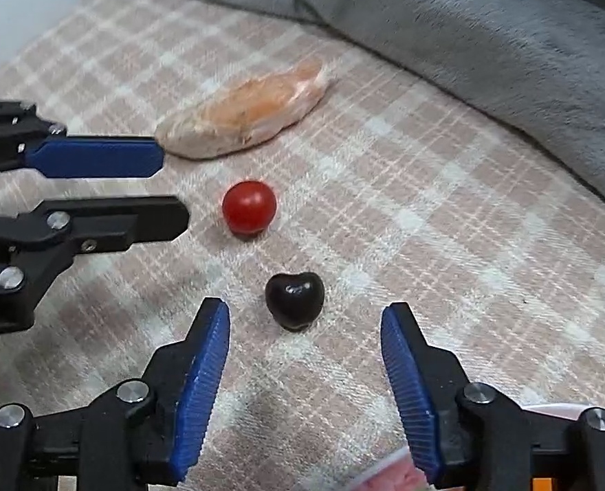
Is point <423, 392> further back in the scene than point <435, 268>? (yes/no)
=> no
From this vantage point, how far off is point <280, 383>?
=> about 17.0 centimeters
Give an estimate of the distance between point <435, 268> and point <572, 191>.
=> about 9.4 centimeters
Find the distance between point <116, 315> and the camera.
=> about 18.5 centimeters
